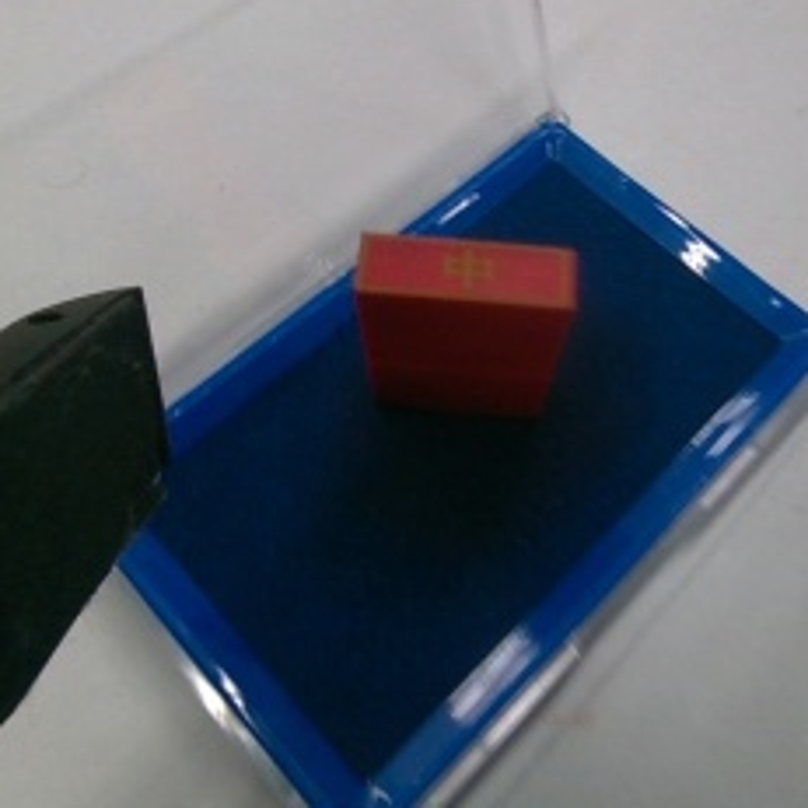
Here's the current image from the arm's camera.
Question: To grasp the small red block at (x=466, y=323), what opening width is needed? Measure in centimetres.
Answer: approx. 3.2 cm

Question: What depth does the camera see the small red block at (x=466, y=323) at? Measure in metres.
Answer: approx. 0.116 m

